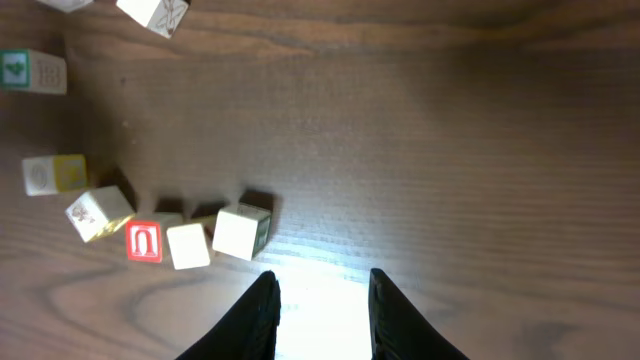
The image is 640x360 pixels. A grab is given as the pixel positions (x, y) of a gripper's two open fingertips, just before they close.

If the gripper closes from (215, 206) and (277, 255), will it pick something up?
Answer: Yes

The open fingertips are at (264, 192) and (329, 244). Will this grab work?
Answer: No

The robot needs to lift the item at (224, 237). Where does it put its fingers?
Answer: [[243, 271], [256, 181]]

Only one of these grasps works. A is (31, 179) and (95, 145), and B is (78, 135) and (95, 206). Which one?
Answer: A

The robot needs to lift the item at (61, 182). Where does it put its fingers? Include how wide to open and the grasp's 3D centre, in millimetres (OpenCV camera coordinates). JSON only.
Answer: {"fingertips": [[67, 141], [76, 204]], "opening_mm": 55, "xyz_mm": [-212, -5, 278]}

